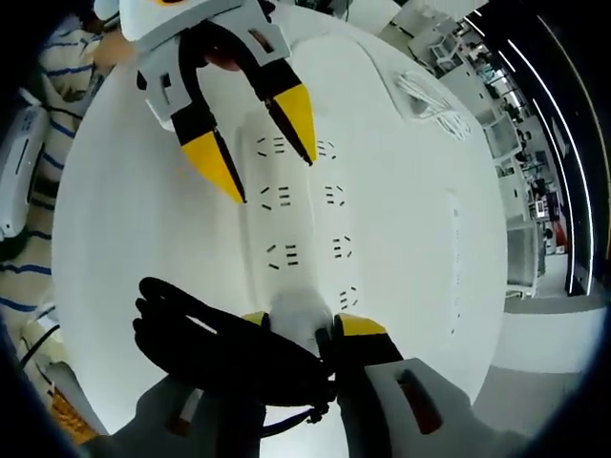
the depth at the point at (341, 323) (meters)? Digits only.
0.10
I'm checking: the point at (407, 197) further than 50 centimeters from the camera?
No.
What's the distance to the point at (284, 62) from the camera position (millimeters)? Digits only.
87
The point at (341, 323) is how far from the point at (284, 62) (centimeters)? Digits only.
15
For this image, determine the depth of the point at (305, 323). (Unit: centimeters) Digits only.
11
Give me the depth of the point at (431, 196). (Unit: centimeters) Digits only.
27
